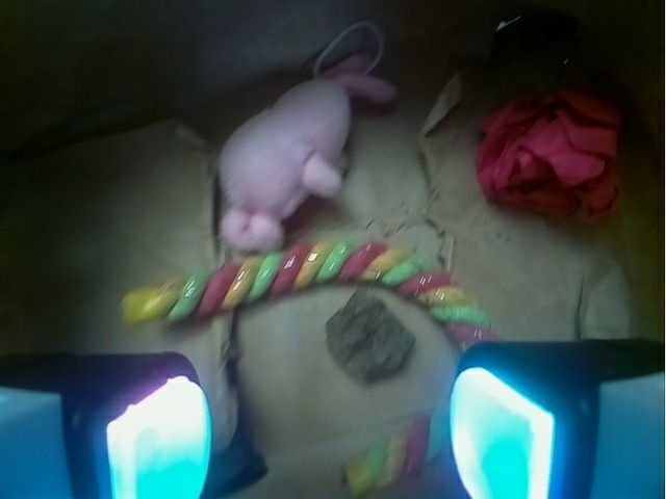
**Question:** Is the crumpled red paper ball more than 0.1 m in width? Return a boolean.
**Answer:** false

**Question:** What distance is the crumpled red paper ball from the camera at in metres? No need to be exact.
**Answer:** I'd estimate 0.12 m.

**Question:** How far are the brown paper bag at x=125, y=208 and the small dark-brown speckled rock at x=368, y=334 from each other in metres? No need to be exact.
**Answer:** Approximately 0.12 m.

